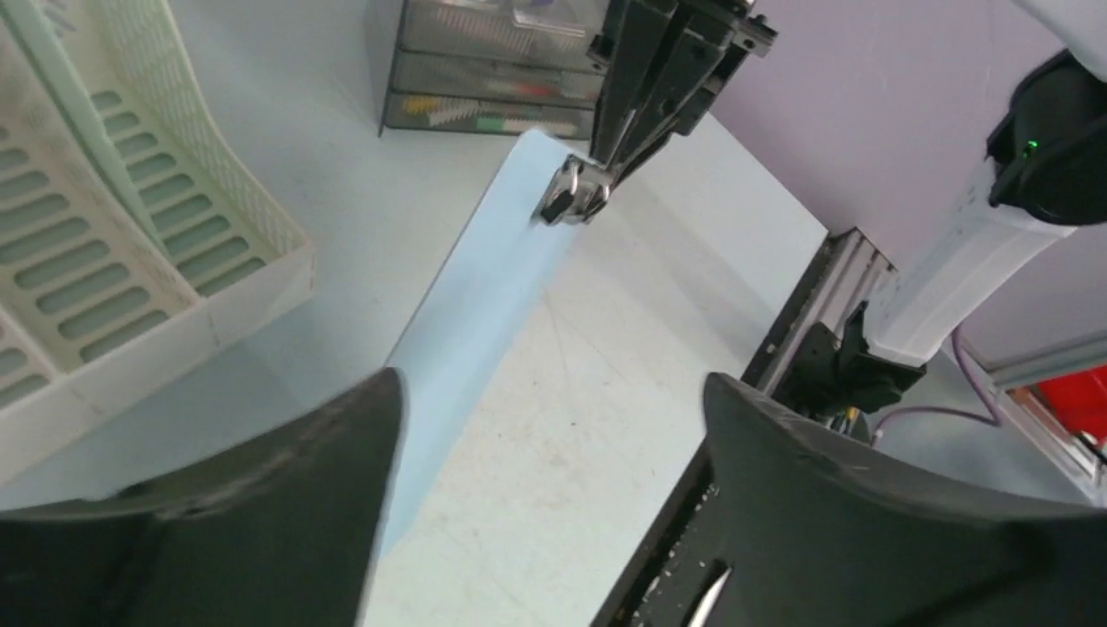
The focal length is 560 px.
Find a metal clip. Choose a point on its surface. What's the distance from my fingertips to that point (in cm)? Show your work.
Where the fingertips would meet: at (550, 383), depth ≈ 14.9 cm
Metal clip: at (578, 192), depth ≈ 30.2 cm
Ahead = object depth − fingertip depth = 30.2 − 14.9 = 15.3 cm
Right of the fingertips ≈ 1.4 cm
Down from the fingertips ≈ -8.4 cm
Total distance = √(ahead² + right² + down²) = √(15.3² + 1.4² + (-8.4)²) = 17.5 cm
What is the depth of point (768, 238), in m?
0.742
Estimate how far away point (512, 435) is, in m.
0.495
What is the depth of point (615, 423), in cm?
54.1
